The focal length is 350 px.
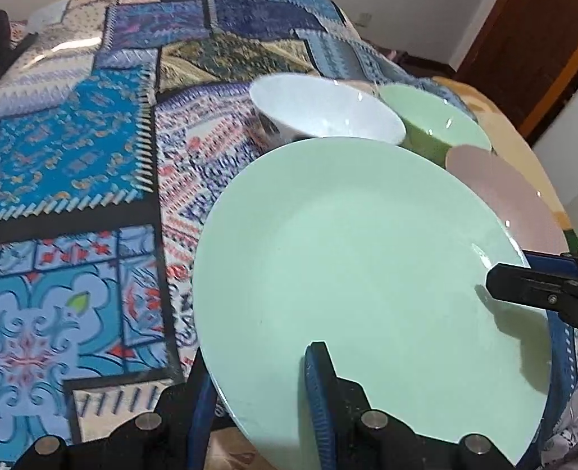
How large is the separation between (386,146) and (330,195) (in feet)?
0.165

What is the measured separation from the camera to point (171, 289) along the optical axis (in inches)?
8.35

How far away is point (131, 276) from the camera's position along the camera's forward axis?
0.694ft

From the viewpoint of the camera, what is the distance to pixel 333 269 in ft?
0.485

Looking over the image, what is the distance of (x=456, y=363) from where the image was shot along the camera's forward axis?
137mm

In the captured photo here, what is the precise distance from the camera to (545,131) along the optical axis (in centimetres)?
109.2

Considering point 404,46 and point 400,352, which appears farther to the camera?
point 404,46

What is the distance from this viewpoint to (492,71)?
1759 mm

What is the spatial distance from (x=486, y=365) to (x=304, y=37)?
0.562m

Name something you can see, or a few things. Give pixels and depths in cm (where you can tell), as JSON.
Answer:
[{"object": "mint green plate", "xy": [366, 288], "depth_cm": 14.8}, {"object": "brown door", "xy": [557, 1]}, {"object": "blue patchwork cloth", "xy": [51, 186], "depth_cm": 24.6}]

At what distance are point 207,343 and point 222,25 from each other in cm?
60.0

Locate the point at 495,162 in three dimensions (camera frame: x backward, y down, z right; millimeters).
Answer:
(-310, -80, 216)

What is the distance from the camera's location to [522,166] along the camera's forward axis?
399 mm

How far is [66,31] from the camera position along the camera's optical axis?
1.613 ft

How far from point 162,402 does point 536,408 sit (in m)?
0.169

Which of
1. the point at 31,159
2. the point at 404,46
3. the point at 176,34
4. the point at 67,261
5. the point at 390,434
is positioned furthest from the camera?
the point at 404,46

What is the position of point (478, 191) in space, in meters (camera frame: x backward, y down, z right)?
(-0.312, -0.048, 0.192)

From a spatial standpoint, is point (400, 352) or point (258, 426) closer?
point (258, 426)
